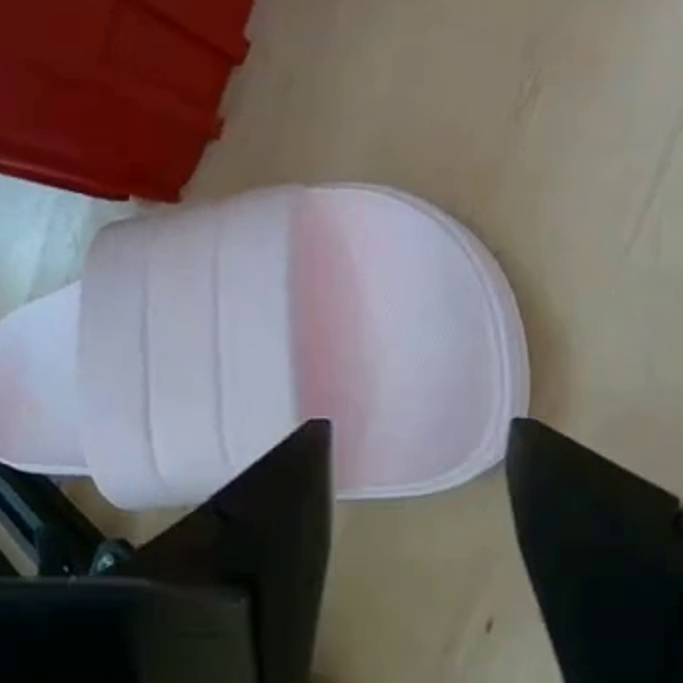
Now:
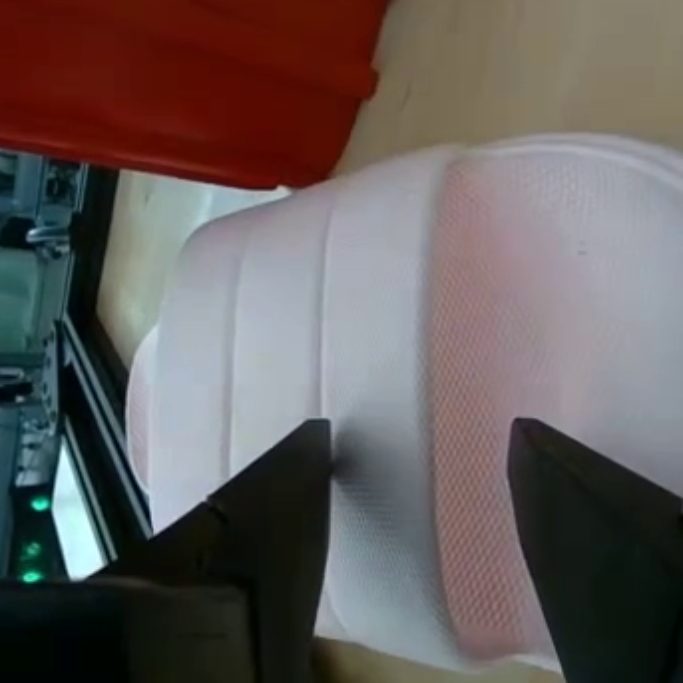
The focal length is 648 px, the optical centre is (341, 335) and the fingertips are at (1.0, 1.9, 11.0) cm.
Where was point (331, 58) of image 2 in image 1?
[189, 107]
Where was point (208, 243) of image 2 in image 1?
[119, 246]
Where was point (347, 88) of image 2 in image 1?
[199, 130]
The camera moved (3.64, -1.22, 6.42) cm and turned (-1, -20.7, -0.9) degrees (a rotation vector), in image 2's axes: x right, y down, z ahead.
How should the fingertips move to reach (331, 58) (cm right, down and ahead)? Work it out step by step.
In image 1: (189, 107)
Lens distortion: small
Corrected for the turn = (189, 107) rotated by (1, 20.7, 0.9) degrees = (430, 98)
Disparity in x = 430 − 331 = 99 px
Pixels from centre = 430 − 341 = 89 px
Depth = (focal length × move right − pixels from centre × move ahead) / disparity = (648 × 3.64 − 89 × 6.42) / 99 = (2358.72 − 571.38) / 99 = 1787.34 / 99 = 18.1 cm
Right of the camera = (x − centre x) × depth / focal length = (331 − 341) × 18.1 / 648 = -0.3 cm
Down from the camera = (y − centre y) × depth / focal length = (58 − 335) × 18.1 / 648 = -7.7 cm
From the fingertips = (right, down, depth) − fingertips = (-0.3, -7.7, 18.1) − (1.0, 1.9, 11.0) = (-1.3, -9.6, 7.1) cm
Would the fingertips close on that exact spot? no
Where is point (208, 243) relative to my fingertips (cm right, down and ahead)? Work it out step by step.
In image 1: (119, 246)
Lens distortion: small
Corrected for the turn = (119, 246) rotated by (1, 20.7, 0.9) degrees = (362, 238)
Disparity in x = 362 − 208 = 154 px
Pixels from centre = 362 − 341 = 21 px
Depth = (focal length × move right − pixels from centre × move ahead) / disparity = (648 × 3.64 − 21 × 6.42) / 154 = (2358.72 − 134.82) / 154 = 2223.9 / 154 = 14.4 cm
Right of the camera = (x − centre x) × depth / focal length = (208 − 341) × 14.4 / 648 = -3.0 cm
Down from the camera = (y − centre y) × depth / focal length = (243 − 335) × 14.4 / 648 = -2.0 cm
From the fingertips = (right, down, depth) − fingertips = (-3.0, -2.0, 14.4) − (1.0, 1.9, 11.0) = (-4.0, -3.9, 3.4) cm
Would the fingertips close on that exact spot? no
